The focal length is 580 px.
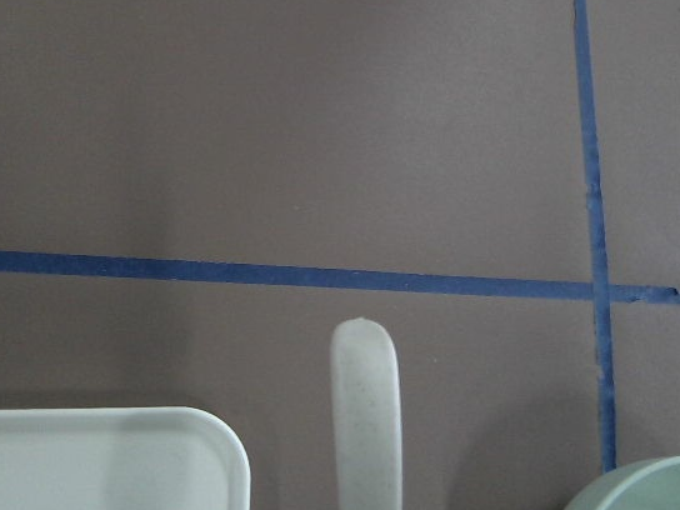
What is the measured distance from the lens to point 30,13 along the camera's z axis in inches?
11.54

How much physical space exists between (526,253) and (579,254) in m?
0.032

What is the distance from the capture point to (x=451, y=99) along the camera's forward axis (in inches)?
13.12

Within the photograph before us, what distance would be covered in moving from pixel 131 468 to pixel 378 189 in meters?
0.183

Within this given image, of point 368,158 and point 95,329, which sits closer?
point 95,329

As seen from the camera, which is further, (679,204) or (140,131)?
(679,204)

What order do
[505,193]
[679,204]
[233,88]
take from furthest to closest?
[679,204], [505,193], [233,88]

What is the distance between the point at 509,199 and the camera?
1.078 ft

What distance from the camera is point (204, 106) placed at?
0.991 ft

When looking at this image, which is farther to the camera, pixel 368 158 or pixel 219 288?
pixel 368 158

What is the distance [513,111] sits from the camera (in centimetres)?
34.0

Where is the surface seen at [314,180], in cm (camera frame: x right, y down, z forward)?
(-1.4, -3.9, 30.7)

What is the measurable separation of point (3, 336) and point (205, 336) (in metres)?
0.091

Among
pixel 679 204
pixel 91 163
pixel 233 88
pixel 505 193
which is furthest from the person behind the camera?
pixel 679 204

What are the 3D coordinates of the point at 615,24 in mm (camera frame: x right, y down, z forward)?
(171, -143, 367)

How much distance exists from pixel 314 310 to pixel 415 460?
9.0 cm

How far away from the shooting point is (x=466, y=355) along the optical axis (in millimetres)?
306

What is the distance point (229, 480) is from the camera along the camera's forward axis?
10.54 inches

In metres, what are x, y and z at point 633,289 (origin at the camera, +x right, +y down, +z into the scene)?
(0.166, 0.020, 0.334)

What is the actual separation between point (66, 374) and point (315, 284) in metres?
0.125

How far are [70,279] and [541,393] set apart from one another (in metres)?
0.246

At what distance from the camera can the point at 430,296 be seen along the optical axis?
30.8cm

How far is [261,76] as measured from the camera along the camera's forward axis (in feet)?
1.023
